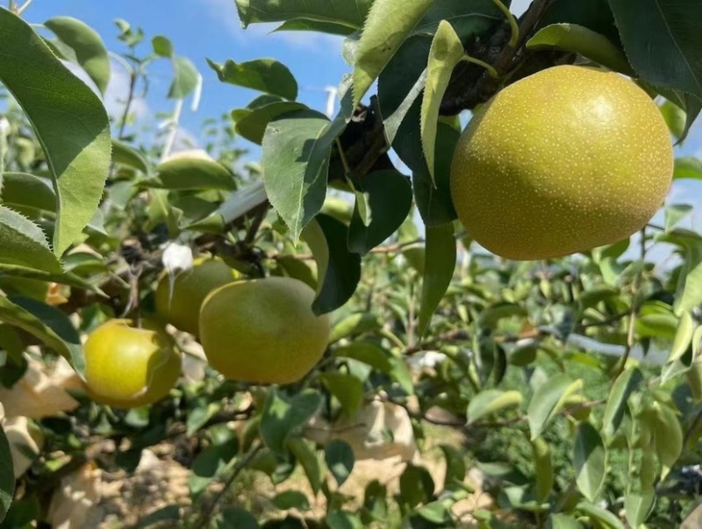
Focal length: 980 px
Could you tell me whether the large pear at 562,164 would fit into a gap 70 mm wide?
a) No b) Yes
a
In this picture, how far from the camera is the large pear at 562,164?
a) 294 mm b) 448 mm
b
